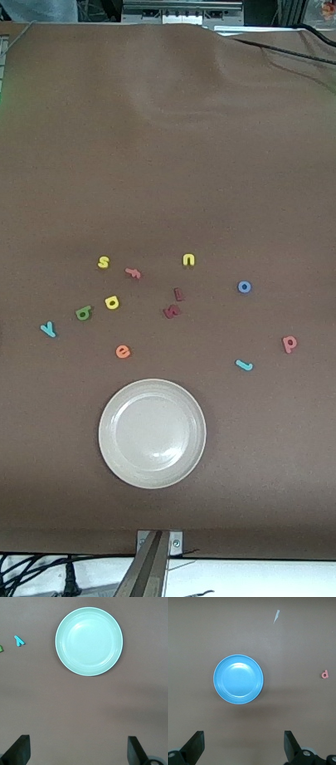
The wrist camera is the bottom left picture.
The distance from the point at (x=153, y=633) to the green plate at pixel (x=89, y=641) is 196 millimetres.
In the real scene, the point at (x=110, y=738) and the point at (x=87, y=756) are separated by 115 millimetres, point to point.
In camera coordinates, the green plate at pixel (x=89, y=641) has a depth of 505 millimetres.
